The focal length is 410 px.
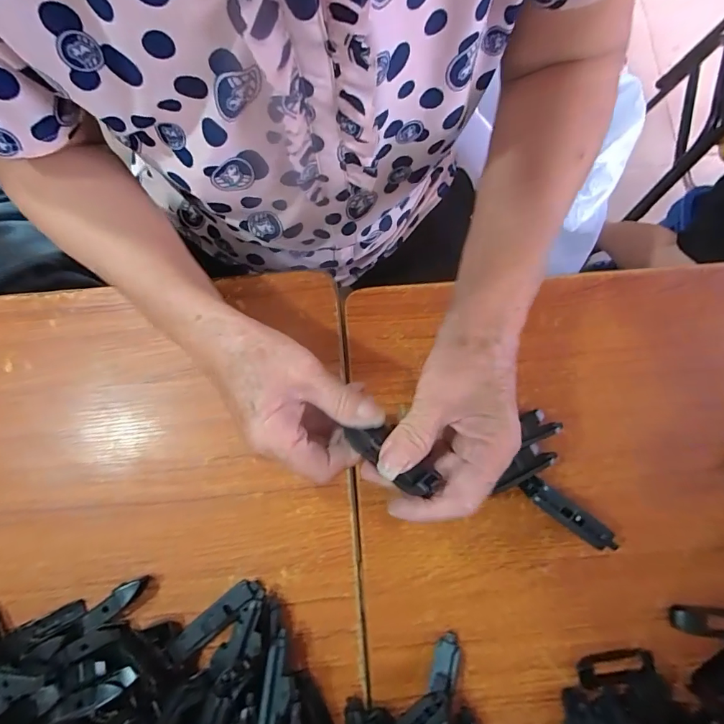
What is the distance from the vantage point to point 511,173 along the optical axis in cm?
27.6

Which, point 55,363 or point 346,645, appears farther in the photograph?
point 55,363

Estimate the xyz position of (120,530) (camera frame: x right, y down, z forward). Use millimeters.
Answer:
(-187, 130, 314)

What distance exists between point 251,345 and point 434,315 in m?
0.168

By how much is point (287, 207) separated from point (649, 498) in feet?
1.221

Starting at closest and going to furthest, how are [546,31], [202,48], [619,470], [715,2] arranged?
[202,48]
[546,31]
[619,470]
[715,2]

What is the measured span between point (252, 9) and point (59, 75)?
4.43 inches

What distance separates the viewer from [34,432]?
326 mm

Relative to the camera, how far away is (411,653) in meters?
0.296

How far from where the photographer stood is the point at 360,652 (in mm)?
296

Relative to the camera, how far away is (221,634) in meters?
0.297

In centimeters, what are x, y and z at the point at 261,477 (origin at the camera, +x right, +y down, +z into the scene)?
(-7.9, 9.1, 31.9)

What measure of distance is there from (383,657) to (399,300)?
0.900 feet

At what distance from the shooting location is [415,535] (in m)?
0.312

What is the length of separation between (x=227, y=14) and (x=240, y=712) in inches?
15.27

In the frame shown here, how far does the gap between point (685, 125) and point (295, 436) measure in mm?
1033

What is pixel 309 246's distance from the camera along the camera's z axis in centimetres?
38.0

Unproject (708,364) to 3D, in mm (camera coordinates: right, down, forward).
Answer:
(300, 2, 352)

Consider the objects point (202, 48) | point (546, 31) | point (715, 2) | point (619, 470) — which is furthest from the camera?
point (715, 2)

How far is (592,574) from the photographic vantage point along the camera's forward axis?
1.029 ft

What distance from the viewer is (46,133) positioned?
251mm

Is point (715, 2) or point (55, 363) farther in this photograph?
point (715, 2)

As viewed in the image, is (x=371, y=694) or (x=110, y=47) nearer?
(x=110, y=47)
